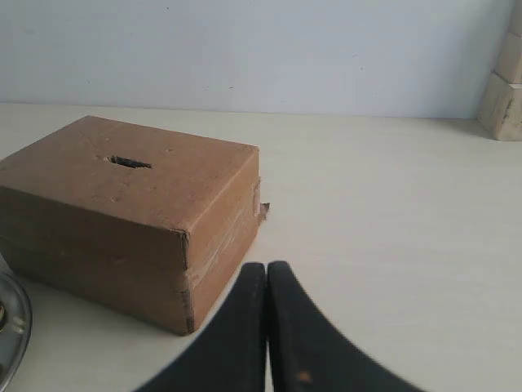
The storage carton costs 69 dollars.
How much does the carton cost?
69 dollars

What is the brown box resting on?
A pale, flat surface

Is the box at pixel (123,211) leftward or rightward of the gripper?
left

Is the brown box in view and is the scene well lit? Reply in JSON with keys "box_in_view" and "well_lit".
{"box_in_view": true, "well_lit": true}

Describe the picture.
A brown box with a dark slot in its top sits on a pale surface, with dark gripper fingers in the foreground and part of a round metallic object at the left edge.

